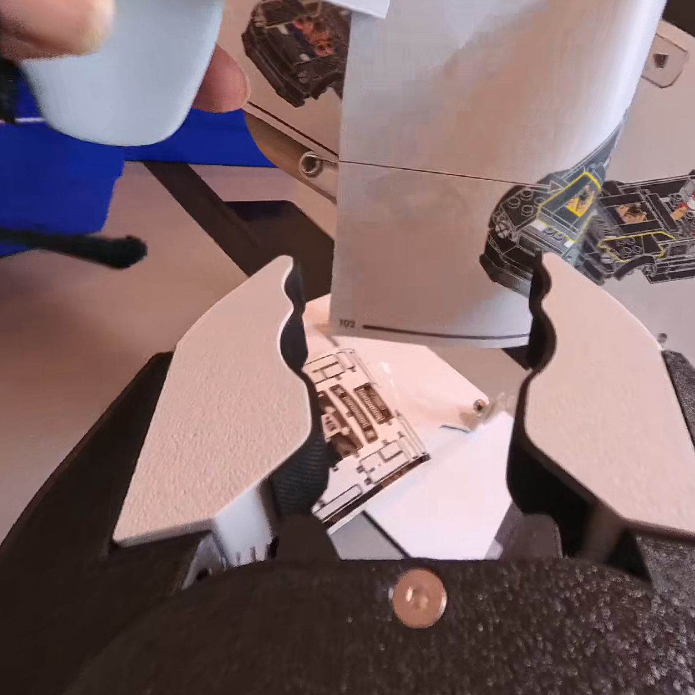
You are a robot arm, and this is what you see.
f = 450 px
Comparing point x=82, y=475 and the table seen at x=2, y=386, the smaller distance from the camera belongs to point x=82, y=475.
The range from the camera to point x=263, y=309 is 10.5 centimeters.
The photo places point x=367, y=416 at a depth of 31.3 centimeters.
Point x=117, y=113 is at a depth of 9.2 centimeters.
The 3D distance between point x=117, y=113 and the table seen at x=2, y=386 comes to 22.7 centimeters.
